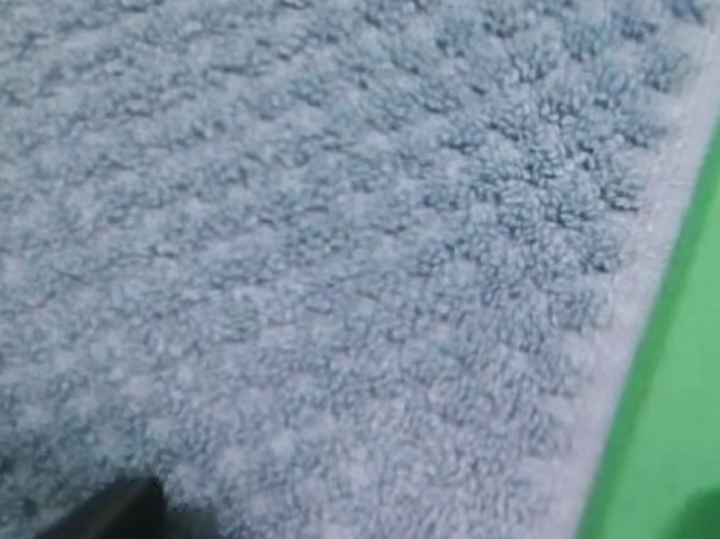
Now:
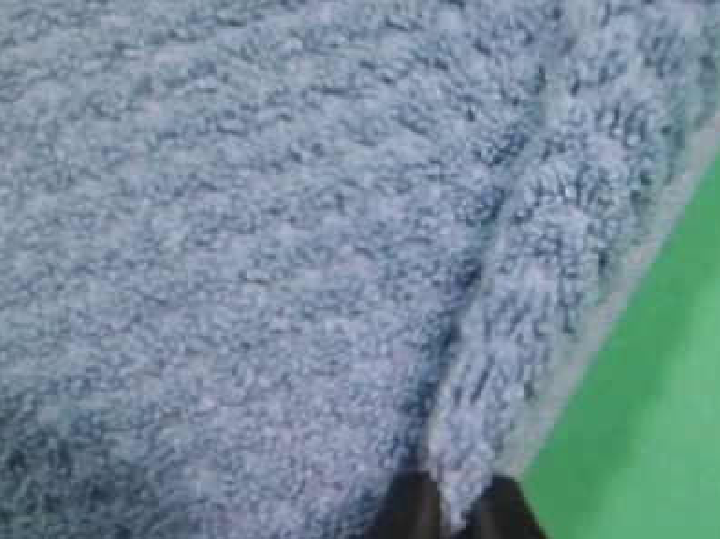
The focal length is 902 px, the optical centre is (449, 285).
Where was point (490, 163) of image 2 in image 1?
[386, 131]
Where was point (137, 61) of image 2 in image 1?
[47, 49]
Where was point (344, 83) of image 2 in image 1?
[242, 61]
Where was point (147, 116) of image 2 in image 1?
[58, 100]
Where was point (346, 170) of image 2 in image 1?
[247, 145]
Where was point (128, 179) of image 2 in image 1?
[42, 162]
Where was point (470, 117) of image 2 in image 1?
[362, 87]
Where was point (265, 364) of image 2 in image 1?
[176, 333]
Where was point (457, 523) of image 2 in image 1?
moved
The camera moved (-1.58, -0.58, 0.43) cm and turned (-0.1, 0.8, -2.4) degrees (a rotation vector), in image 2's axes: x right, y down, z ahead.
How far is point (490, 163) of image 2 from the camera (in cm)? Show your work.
Same point in image 1: (386, 131)
Lens distortion: small
With the camera's turn undone = (386, 131) rotated by (0.1, -0.8, 2.4) degrees = (380, 126)
Disparity in x = 380 - 490 = -110 px
Pixels from centre = 380 - 449 = -69 px
Depth = (focal length * move right - pixels from centre * move ahead) / disparity = (902 * (-1.58) - (-69) * 0.43) / (-110) = (-1425.16 - (-29.67)) / (-110) = -1395.49 / (-110) = 12.7 cm
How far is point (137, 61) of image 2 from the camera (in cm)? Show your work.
Same point in image 1: (47, 49)
Lens distortion: small
With the camera's turn undone = (47, 49) rotated by (0.1, -0.8, 2.4) degrees = (42, 29)
Disparity in x = 42 - 137 = -95 px
Pixels from centre = 42 - 449 = -407 px
Depth = (focal length * move right - pixels from centre * move ahead) / disparity = (902 * (-1.58) - (-407) * 0.43) / (-95) = (-1425.16 - (-175.01)) / (-95) = -1250.15 / (-95) = 13.2 cm
